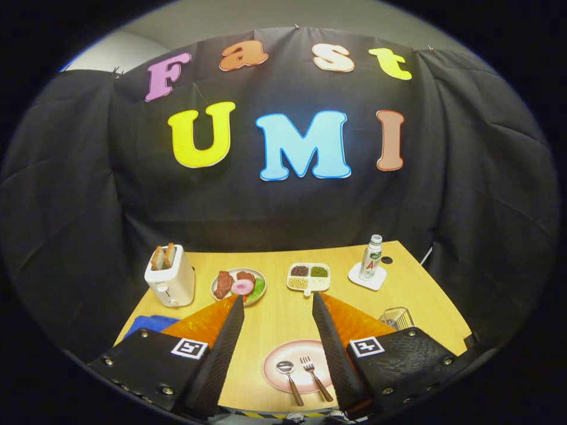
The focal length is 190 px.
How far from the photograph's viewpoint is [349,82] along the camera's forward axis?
0.553 metres

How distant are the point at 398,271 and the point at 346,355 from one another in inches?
29.88

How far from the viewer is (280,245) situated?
82.7 centimetres

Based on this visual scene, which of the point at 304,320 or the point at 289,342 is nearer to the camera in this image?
the point at 289,342

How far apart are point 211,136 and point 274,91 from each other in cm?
29.8

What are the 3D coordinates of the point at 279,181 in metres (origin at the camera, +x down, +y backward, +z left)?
(-0.133, -0.716, 0.016)

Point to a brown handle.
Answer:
(315, 376)

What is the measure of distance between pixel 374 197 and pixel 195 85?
0.903 metres

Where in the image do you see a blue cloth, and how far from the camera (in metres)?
[148, 323], 0.349 metres

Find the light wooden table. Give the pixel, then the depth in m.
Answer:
[276,313], 0.496 m

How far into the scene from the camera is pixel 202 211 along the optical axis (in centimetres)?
74.6

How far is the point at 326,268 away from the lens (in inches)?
27.25

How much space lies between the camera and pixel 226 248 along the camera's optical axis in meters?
0.824

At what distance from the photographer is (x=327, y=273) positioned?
2.175 ft

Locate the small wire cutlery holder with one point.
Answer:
(398, 318)

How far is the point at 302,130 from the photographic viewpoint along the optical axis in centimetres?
63.8

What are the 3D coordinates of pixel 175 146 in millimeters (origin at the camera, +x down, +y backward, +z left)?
(-299, -631, 418)

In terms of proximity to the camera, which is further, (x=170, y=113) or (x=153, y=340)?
(x=170, y=113)

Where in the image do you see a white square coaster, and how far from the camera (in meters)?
[368,278], 0.621 meters

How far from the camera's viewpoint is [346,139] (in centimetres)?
65.6

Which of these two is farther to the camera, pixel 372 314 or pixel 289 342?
pixel 372 314

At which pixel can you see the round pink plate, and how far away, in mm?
(274,361), 316 mm

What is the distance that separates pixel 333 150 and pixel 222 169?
1.371 ft
